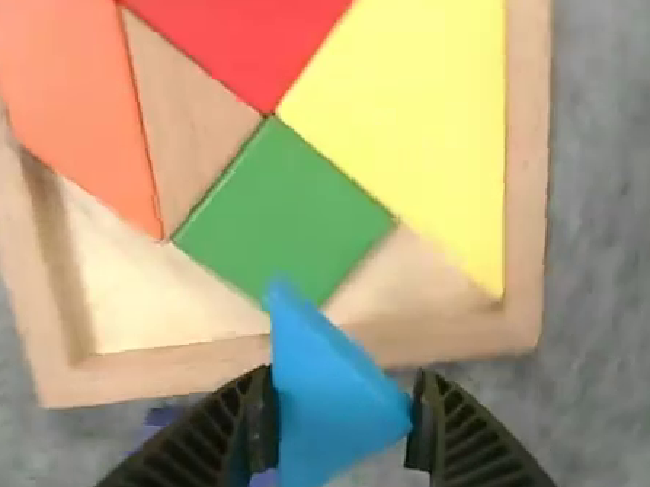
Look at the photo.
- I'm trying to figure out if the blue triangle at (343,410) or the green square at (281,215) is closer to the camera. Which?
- The blue triangle.
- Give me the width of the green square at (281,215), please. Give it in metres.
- Looks like 0.037 metres.
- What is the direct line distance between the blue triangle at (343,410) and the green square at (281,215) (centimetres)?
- My estimate is 4.9 centimetres.
